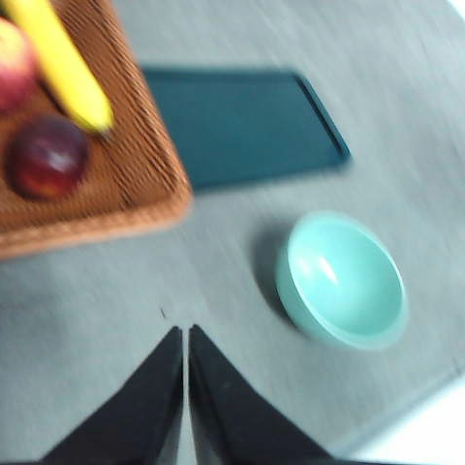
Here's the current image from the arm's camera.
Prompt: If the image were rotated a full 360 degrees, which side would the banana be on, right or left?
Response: left

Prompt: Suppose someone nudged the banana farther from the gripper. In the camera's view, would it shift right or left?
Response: left

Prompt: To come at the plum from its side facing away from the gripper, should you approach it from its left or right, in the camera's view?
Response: left

